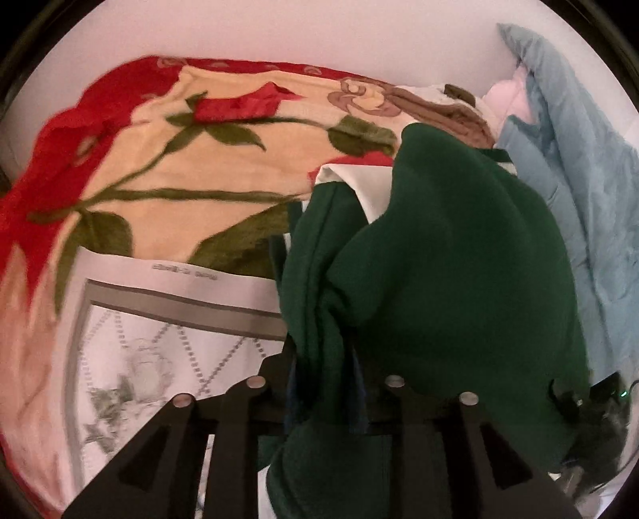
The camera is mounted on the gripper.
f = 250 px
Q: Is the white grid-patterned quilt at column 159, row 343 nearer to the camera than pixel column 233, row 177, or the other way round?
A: Closer: the white grid-patterned quilt at column 159, row 343
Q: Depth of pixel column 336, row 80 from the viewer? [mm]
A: I'd say 414 mm.
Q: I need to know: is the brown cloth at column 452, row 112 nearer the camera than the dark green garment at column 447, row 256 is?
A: No.
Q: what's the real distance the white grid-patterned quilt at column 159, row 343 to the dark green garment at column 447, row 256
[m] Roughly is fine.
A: I get 0.21 m.
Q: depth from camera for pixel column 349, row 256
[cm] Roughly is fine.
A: Approximately 11 cm.
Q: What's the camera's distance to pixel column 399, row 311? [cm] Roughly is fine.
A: Estimated at 11 cm.
